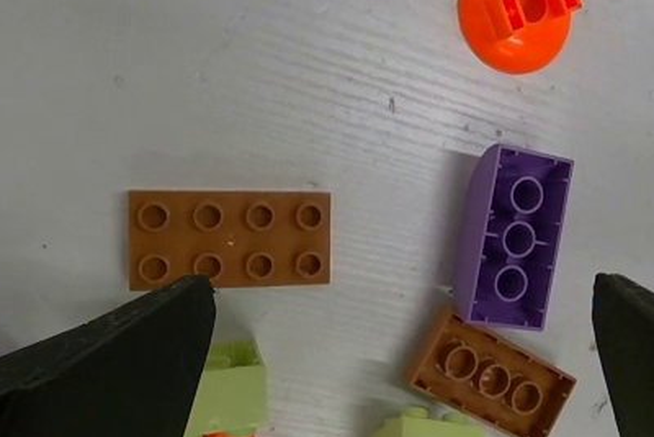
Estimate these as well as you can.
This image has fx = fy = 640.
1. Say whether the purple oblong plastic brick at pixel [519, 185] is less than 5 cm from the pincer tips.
no
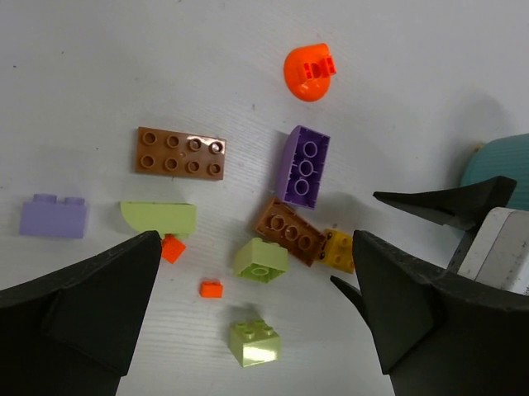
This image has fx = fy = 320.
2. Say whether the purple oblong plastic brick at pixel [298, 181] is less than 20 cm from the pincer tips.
yes
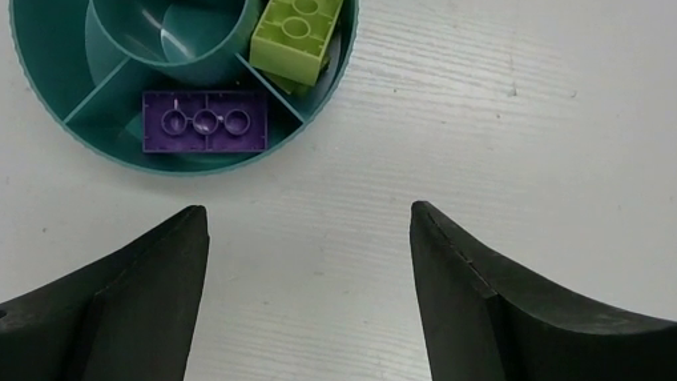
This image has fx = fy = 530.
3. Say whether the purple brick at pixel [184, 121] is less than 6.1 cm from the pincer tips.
no
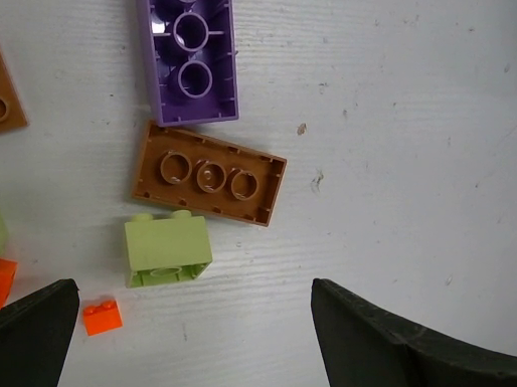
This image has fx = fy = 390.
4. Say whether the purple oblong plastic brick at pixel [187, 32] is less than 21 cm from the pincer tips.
yes
